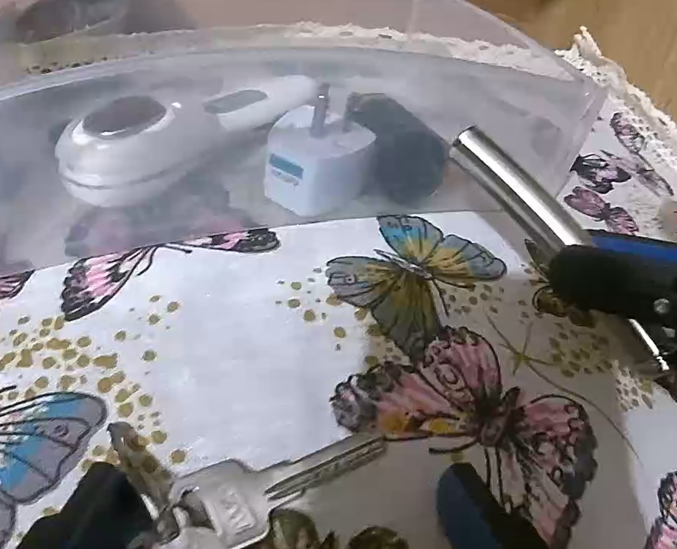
I need to know which of pixel <144, 478> and pixel <399, 219> is farther from the camera. Answer in JSON.
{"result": "pixel <399, 219>"}

So how far away from us is pixel <409, 506> in this picture? In centimetres, please. Answer in JSON.
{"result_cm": 11.3}

Does pixel <101, 531> lie farther from the camera than pixel <418, 534>? Answer in JSON.
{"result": false}

Depth reading at pixel <229, 373>? In centimetres, please. Answer in JSON.
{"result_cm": 13.2}

